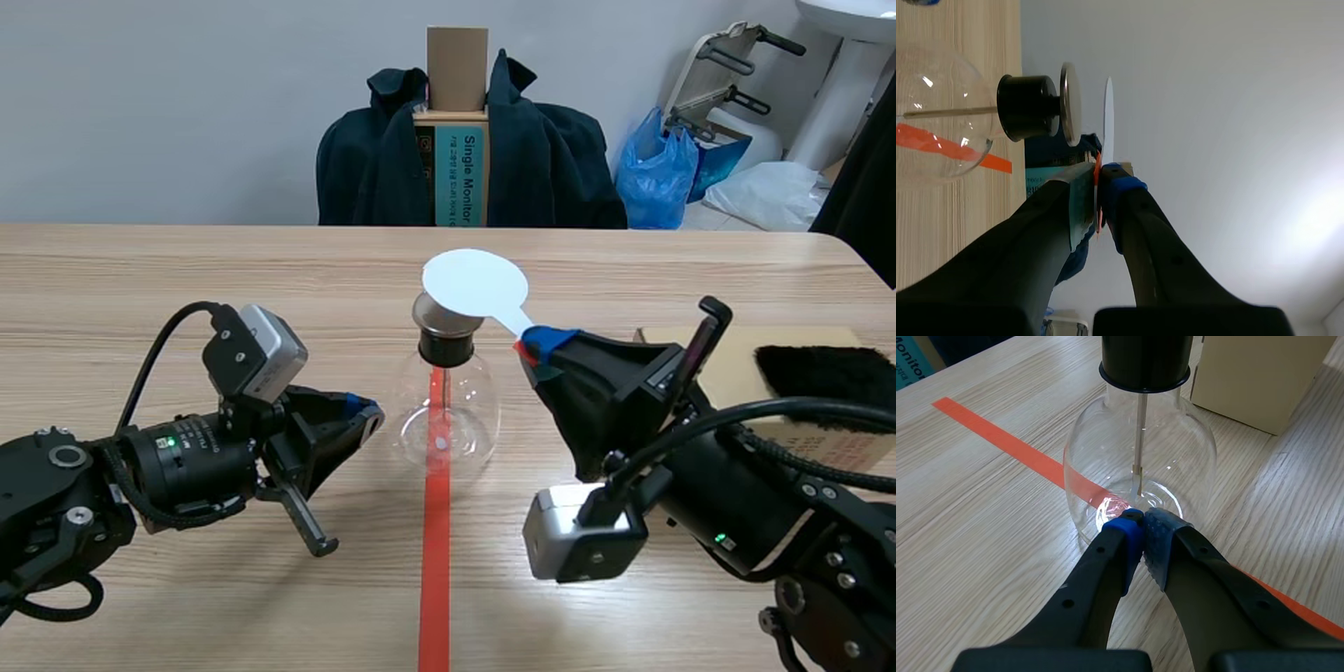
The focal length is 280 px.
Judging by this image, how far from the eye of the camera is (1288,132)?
3.758ft

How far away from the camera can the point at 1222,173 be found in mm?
1252

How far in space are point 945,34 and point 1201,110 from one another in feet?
3.05

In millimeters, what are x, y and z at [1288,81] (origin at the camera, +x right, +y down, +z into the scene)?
(620, -322, 1024)

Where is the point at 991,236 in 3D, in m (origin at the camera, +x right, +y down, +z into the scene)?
(-0.034, 0.018, 0.071)

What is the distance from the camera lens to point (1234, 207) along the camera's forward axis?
1380mm

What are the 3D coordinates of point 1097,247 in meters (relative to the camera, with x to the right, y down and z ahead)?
(-0.153, 0.456, 1.544)

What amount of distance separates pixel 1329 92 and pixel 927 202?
1.31m

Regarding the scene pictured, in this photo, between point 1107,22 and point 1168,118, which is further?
point 1168,118

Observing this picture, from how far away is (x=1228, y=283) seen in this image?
1.82 metres

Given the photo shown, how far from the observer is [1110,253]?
5.199 ft

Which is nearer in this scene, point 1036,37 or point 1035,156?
point 1035,156

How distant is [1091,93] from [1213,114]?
1.590 feet

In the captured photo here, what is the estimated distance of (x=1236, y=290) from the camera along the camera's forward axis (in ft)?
6.18

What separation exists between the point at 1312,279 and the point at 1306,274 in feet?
0.32

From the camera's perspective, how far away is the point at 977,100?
152mm

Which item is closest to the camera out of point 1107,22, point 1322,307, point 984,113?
point 984,113

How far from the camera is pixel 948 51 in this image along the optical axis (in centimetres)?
29.4

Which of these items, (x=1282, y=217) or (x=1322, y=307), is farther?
(x=1322, y=307)

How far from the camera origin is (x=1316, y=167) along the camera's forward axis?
4.104ft

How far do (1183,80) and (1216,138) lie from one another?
0.29 meters

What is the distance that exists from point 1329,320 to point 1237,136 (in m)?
2.02

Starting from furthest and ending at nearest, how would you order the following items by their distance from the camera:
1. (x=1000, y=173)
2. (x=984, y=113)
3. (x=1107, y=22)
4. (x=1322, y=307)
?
(x=1322, y=307)
(x=1107, y=22)
(x=1000, y=173)
(x=984, y=113)
